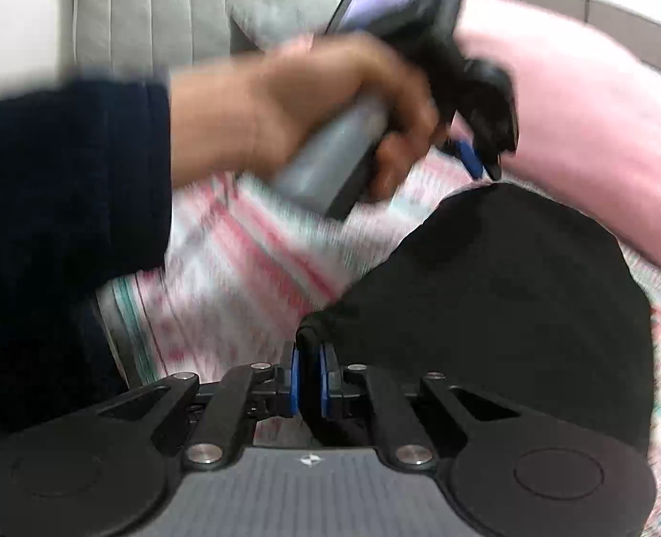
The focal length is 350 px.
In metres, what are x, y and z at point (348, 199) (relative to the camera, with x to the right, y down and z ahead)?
(0.009, -0.033, 0.169)

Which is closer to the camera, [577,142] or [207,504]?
[207,504]

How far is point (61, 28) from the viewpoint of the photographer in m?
0.731

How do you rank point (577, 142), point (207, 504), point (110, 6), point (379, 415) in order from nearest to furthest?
point (207, 504) < point (379, 415) < point (577, 142) < point (110, 6)

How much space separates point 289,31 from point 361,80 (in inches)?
38.89

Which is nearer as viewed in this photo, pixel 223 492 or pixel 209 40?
pixel 223 492

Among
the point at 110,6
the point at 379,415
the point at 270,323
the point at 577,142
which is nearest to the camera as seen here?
the point at 379,415

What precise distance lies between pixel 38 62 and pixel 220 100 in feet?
4.204

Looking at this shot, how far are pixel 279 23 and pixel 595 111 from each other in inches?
36.80

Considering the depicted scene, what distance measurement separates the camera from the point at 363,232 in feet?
1.255

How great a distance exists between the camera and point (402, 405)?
77 millimetres

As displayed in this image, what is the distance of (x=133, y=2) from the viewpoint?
0.807m

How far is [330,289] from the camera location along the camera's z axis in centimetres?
31.3

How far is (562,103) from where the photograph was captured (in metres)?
0.426

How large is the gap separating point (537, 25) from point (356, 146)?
2.142 feet

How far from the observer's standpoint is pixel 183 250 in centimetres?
35.8

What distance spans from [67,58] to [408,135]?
1.312m

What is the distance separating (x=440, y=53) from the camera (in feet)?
0.507

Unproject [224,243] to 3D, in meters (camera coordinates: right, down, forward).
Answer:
(-0.111, -0.026, 0.365)

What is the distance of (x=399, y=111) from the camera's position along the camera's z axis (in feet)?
0.553

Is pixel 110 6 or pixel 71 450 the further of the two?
pixel 110 6

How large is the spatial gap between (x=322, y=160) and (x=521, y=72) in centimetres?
53.2

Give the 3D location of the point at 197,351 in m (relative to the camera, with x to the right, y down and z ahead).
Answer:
(-0.105, 0.066, 0.262)
